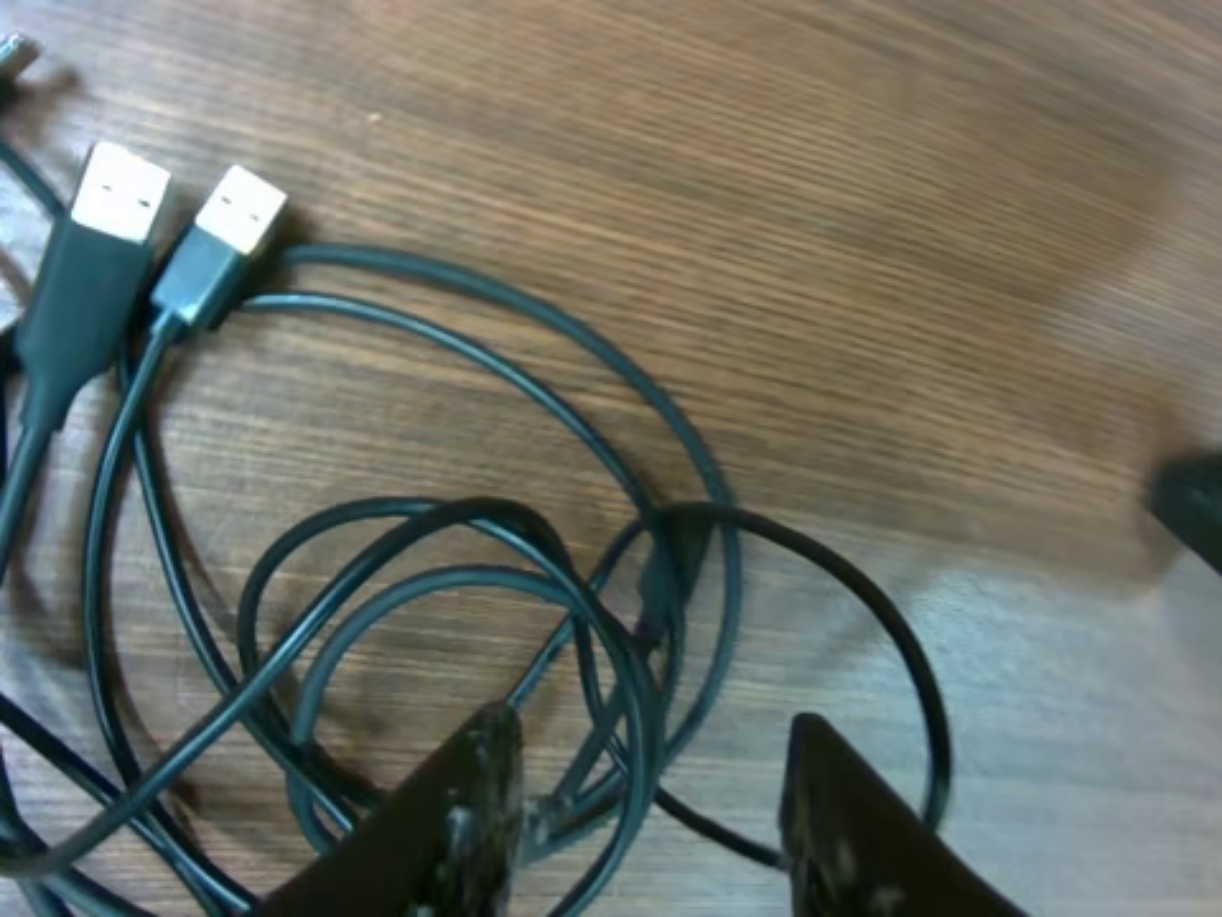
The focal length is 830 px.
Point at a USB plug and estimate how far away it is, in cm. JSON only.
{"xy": [98, 245], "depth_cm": 14.2}
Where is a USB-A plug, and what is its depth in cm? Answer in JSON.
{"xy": [212, 263], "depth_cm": 14.9}
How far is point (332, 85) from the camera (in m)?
0.165
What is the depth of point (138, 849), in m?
0.164
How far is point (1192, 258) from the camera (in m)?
0.241
